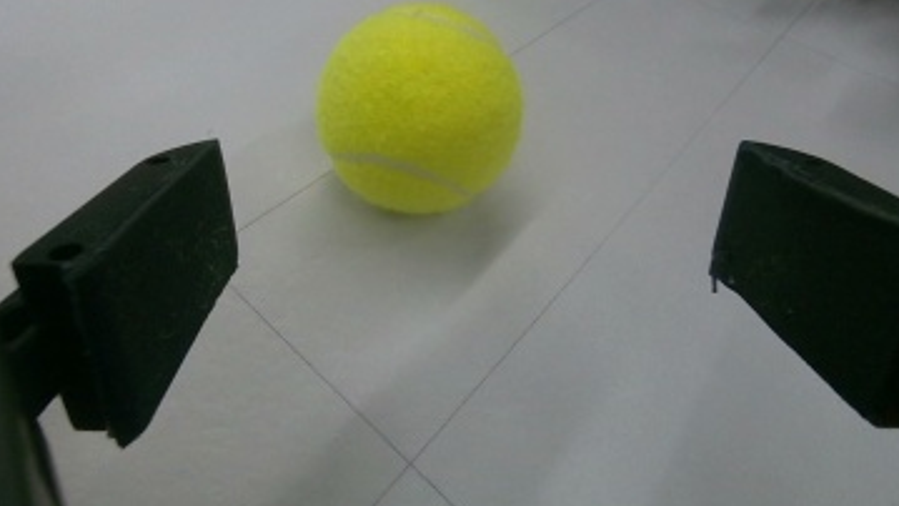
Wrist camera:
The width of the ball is 0.062 m.
